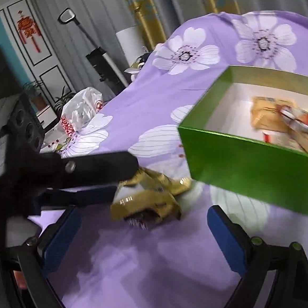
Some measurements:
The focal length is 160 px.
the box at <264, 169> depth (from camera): 4 in.
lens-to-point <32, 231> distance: 4 in.
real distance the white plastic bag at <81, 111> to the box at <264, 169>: 29 in.
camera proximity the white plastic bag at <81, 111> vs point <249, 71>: Point <249, 71>.
